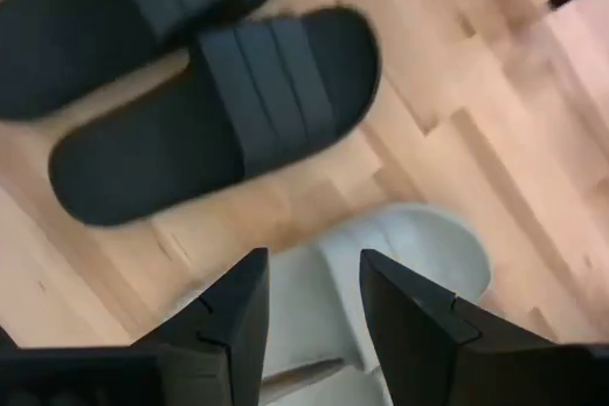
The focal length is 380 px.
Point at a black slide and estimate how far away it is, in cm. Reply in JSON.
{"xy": [270, 95], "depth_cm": 25.3}
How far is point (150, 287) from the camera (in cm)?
30.5
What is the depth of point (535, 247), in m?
0.335
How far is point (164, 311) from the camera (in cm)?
30.7
